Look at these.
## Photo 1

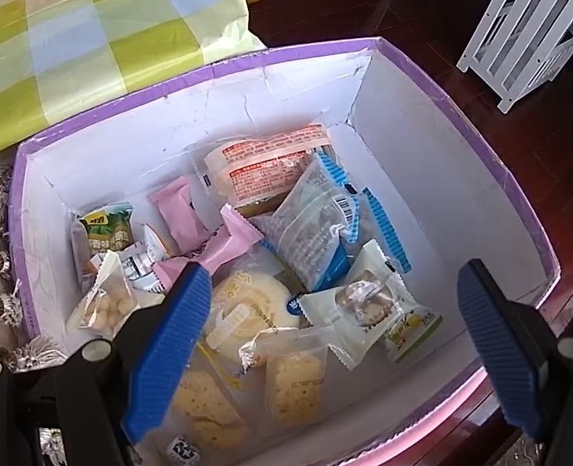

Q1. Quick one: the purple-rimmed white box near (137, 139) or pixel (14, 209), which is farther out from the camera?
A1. the purple-rimmed white box near (137, 139)

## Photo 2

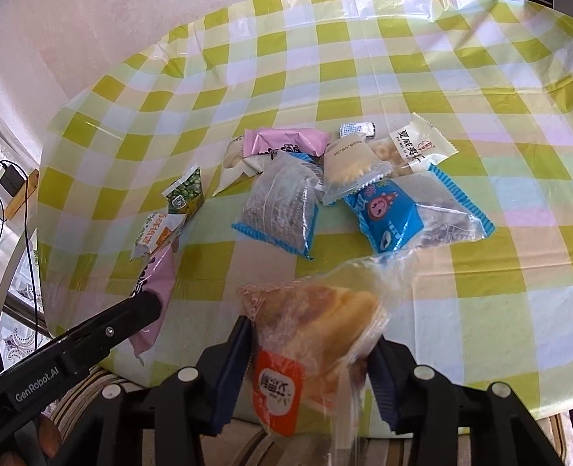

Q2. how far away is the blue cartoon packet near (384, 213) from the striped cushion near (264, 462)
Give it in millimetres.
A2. 160 millimetres

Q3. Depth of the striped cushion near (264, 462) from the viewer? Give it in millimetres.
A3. 106 millimetres

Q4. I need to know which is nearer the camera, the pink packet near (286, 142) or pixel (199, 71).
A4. the pink packet near (286, 142)

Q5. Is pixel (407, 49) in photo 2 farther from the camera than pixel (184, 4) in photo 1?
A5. yes

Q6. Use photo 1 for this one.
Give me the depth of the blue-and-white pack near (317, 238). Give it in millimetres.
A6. 279 millimetres

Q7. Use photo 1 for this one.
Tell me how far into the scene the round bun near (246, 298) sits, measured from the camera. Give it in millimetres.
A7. 284 millimetres

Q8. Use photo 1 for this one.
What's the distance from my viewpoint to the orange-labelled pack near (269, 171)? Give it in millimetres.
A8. 319 millimetres

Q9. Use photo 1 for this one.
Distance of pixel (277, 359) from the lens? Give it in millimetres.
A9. 272 millimetres

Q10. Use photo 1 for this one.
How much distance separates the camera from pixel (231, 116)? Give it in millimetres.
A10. 327 millimetres

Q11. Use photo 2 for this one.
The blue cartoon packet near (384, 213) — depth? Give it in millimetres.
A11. 155 millimetres

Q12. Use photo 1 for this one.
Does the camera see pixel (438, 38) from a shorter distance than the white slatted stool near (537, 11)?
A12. no

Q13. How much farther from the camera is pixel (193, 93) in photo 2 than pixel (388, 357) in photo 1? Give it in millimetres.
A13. 156 millimetres

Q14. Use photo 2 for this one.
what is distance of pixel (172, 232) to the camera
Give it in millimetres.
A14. 242 millimetres

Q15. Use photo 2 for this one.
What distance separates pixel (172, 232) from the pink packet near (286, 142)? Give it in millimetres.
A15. 134 millimetres

